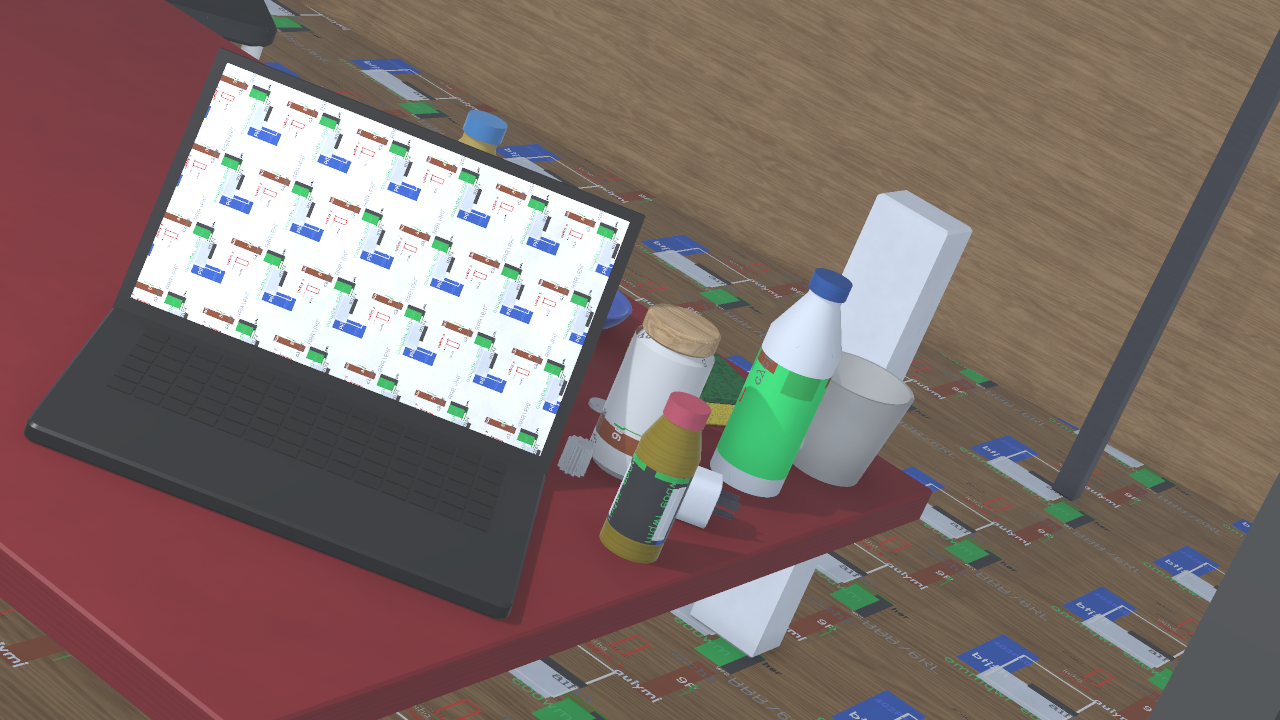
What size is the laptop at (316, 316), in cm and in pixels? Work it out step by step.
Real span ≈ 32.0 cm
Opposite edges: (137, 248), (569, 413)
Span in pixels = √((569 − 137)² + (413 − 248)²) = 462 px
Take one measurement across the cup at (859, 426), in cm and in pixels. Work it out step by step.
Real span ≈ 5.9 cm
Opposite edges: (818, 408), (886, 439)
Span in pixels = √((886 − 818)² + (439 − 408)²) = 75 px
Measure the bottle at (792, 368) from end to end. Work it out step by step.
Real span ≈ 17.9 cm
Opposite edges: (739, 489), (836, 272)
Span in pixels = √((836 − 739)² + (489 − 272)²) = 238 px
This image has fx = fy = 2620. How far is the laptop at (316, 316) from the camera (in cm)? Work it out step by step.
Distance = focal length × real span ÷ span in pixels = 2620 × 32.0 ÷ 462 = 181.5 cm
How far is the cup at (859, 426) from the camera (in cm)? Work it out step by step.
Distance = focal length × real span ÷ span in pixels = 2620 × 5.9 ÷ 75 = 206.1 cm
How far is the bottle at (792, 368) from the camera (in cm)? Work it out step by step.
Distance = focal length × real span ÷ span in pixels = 2620 × 17.9 ÷ 238 = 197.1 cm
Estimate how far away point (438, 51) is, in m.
5.21
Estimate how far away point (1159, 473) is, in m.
4.74
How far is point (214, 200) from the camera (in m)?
1.82
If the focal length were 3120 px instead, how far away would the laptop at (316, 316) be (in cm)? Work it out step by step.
Distance = focal length × real span ÷ span in pixels = 3120 × 32.0 ÷ 462 = 216.1 cm
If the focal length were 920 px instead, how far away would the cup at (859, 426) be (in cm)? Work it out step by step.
Distance = focal length × real span ÷ span in pixels = 920 × 5.9 ÷ 75 = 72.4 cm
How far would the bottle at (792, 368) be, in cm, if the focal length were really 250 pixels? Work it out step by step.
Distance = focal length × real span ÷ span in pixels = 250 × 17.9 ÷ 238 = 18.8 cm
